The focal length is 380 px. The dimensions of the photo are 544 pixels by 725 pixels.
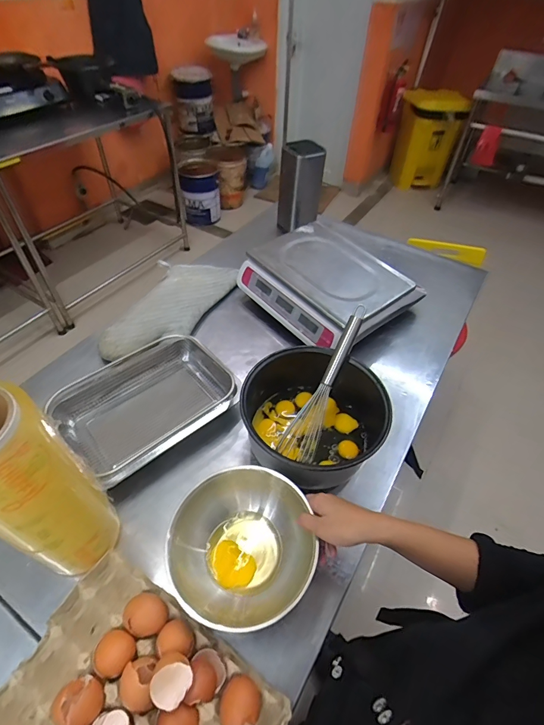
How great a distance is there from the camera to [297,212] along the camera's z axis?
1063 millimetres

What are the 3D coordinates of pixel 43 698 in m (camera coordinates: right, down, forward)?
(-0.262, 0.385, 0.433)

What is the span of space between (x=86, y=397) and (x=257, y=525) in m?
0.39

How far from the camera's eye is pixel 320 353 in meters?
0.69

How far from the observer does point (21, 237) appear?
1632mm

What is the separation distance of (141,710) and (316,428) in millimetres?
426

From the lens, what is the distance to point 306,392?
0.73m

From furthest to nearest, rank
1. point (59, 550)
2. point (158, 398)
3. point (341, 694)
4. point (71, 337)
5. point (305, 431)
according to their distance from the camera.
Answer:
1. point (71, 337)
2. point (158, 398)
3. point (305, 431)
4. point (59, 550)
5. point (341, 694)

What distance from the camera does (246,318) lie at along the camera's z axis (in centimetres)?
90.7

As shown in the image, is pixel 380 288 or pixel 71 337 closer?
pixel 380 288

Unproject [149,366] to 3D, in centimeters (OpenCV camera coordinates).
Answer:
(-24.9, 0.9, 76.7)

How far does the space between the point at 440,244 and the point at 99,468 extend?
123.1cm

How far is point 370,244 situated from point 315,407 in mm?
695

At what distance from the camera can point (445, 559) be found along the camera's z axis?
42.7cm

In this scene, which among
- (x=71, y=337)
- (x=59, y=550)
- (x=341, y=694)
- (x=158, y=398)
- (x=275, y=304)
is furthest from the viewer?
(x=71, y=337)

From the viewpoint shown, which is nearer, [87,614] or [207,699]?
[207,699]

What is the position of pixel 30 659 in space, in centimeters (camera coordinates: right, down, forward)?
(-29.2, 35.8, 45.5)

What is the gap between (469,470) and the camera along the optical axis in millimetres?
1981

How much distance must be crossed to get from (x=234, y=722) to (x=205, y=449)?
371 millimetres

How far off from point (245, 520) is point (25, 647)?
0.31 metres

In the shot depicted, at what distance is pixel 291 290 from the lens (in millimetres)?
816

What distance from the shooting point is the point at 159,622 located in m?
0.46

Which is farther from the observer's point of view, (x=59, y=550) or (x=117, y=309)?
(x=117, y=309)
